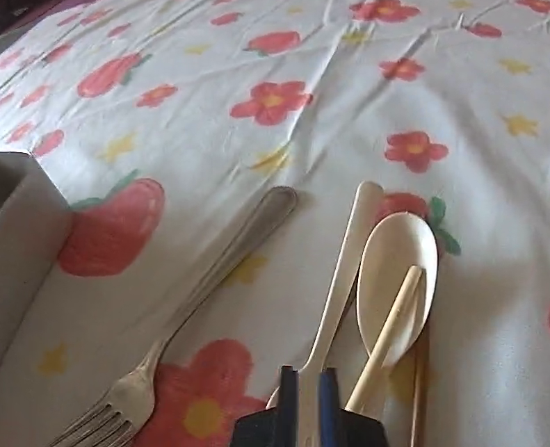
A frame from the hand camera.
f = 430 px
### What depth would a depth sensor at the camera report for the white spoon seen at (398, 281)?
Around 171 mm.

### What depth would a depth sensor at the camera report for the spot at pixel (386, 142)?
Around 243 mm.

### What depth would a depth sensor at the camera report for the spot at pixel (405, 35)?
Around 330 mm.

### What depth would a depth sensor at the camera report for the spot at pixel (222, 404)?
Around 163 mm.

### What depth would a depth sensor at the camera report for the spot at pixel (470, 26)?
Around 330 mm.

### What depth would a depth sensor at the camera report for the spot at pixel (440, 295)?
Around 173 mm.

